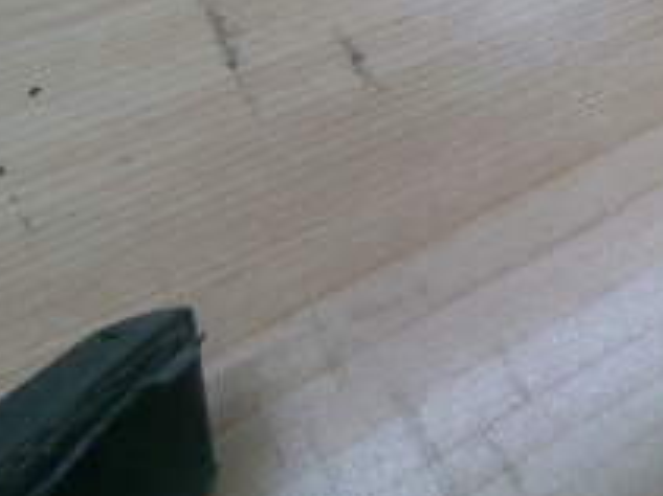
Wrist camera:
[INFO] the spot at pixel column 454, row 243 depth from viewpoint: 4 inches.
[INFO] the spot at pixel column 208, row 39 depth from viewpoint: 6 inches.
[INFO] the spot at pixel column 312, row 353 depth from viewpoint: 4 inches.
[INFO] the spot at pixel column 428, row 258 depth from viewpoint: 4 inches.
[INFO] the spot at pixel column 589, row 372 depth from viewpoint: 4 inches.
